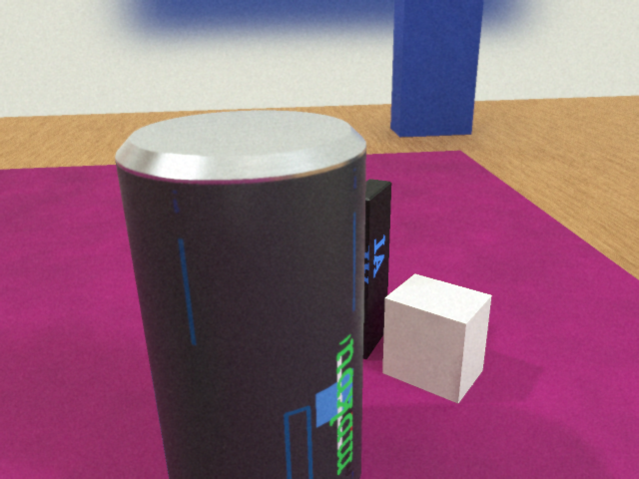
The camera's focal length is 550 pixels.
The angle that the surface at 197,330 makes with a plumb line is 0 degrees.
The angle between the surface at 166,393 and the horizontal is 90 degrees.
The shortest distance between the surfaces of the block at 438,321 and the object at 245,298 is 4 cm.
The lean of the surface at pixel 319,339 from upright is 0 degrees.
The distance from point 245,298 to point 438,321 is 11 cm.
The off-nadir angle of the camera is 67 degrees.
